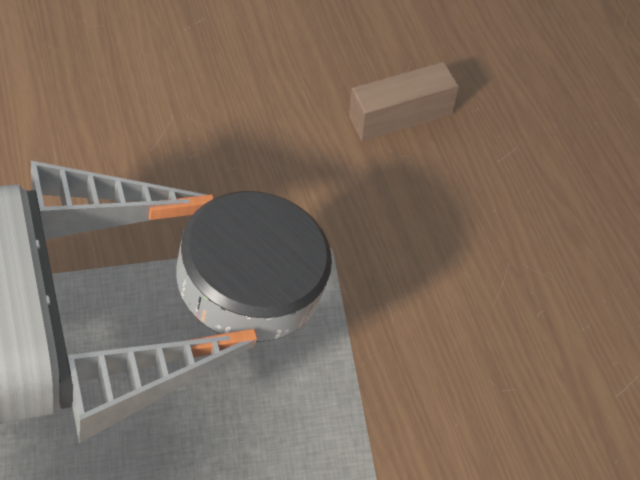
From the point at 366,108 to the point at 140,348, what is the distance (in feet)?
0.932

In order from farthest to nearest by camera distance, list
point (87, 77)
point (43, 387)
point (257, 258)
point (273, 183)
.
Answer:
point (87, 77) → point (273, 183) → point (257, 258) → point (43, 387)

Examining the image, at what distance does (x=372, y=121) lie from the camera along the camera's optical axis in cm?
68.9

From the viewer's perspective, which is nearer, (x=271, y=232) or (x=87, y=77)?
(x=271, y=232)

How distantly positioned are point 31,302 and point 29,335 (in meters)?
0.018

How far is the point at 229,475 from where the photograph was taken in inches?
22.54

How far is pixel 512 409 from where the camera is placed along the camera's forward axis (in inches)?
23.61

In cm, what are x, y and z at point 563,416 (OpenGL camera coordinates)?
(15.7, -11.4, -59.8)

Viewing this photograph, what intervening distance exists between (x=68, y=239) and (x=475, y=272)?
0.287m

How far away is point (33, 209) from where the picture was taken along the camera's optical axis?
0.503m

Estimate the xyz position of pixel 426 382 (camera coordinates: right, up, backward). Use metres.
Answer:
(0.070, -0.093, -0.608)

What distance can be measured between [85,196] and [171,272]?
118 millimetres

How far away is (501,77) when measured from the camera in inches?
29.26

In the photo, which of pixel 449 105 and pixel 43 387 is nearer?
pixel 43 387

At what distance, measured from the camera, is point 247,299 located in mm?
494

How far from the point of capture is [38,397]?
45.0 cm

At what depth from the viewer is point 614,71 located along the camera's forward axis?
0.750 m
